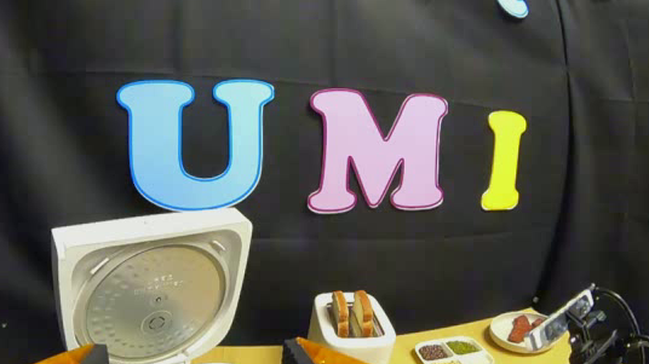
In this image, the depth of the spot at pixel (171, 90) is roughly 71.9 cm.
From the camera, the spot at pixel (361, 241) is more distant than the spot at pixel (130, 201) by 19.7 cm.
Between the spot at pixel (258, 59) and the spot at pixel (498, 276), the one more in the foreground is the spot at pixel (258, 59).
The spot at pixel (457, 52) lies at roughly 97.0 cm from the camera.
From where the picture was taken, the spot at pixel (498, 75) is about 103.0 cm away.
